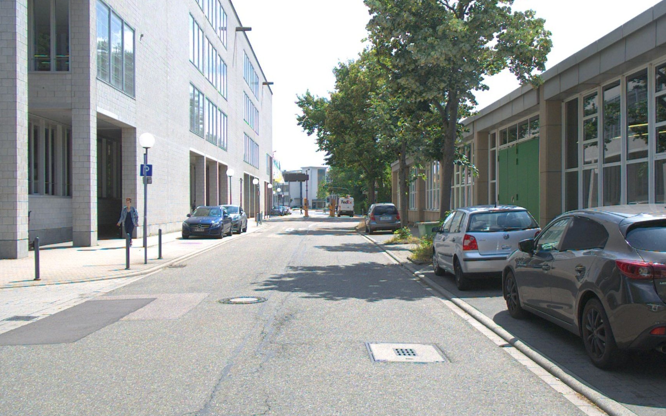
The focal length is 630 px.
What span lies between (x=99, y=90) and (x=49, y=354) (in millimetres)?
18468

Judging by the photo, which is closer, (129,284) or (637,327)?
(637,327)

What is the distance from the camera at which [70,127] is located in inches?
1075

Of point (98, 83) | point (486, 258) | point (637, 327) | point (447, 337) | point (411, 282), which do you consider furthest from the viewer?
point (98, 83)

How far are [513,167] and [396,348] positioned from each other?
1652cm

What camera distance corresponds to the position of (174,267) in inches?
661

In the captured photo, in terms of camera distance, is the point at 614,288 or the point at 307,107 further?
the point at 307,107

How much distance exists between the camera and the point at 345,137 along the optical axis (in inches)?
1447

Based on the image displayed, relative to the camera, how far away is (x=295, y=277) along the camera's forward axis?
13714mm

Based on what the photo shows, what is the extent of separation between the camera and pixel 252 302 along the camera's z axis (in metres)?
10.1

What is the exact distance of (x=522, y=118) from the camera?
21021 mm

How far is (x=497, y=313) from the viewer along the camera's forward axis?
29.0ft

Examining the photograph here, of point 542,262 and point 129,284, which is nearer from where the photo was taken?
point 542,262

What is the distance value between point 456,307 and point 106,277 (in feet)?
26.3

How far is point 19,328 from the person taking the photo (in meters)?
8.30

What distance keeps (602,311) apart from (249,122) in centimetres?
6920

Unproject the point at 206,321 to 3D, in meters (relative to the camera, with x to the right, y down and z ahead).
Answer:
(-1.72, 1.47, 8.55)

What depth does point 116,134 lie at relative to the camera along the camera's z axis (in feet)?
99.5

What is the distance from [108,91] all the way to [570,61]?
17.2 m

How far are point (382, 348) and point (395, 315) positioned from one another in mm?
2215

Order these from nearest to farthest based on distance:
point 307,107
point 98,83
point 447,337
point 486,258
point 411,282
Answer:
point 447,337 < point 486,258 < point 411,282 < point 98,83 < point 307,107

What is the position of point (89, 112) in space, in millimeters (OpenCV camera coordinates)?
(-8742, -3278, 22606)

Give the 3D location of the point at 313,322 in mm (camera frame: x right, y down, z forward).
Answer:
(-257, 1450, 8318)
